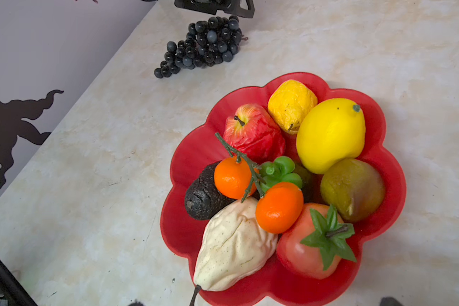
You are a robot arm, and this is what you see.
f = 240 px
> Moving the red fruit bowl near x=300, y=292 toward the green twig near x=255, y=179: up or down, as seen in the picture?
up
> relative to the green twig, is the big lemon near x=331, y=133 left or right in the picture?
right
> Relative to the photo, should the red fruit bowl near x=300, y=292 be pushed down or up so it arrives at the small lemon near x=293, y=99?
up
> How must the big lemon near x=331, y=133 translate in the camera frame (left/right, up/down, forward/back) to arrive where the red fruit bowl near x=300, y=292 is? Give it in inches.
1.2 to the left, 4.9 down, 0.8 back
> Is the 6.2 in opening of the gripper too small for the big lemon near x=331, y=133?
No
